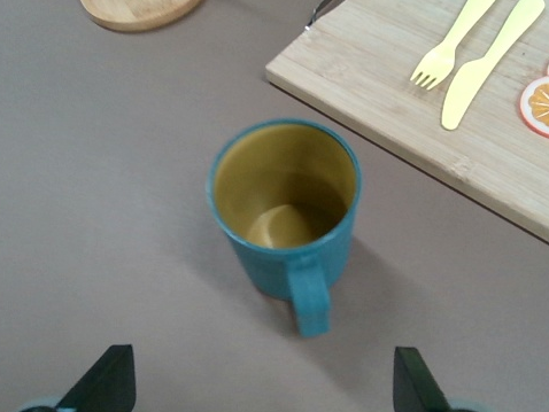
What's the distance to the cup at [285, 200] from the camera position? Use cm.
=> I'd say 33 cm.
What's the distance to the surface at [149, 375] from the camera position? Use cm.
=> I'd say 29 cm.
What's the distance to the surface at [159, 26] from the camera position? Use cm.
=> I'd say 46 cm.
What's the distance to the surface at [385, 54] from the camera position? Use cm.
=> I'd say 38 cm.
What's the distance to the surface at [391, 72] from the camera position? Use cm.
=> I'd say 37 cm.
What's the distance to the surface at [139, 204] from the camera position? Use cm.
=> I'd say 35 cm.
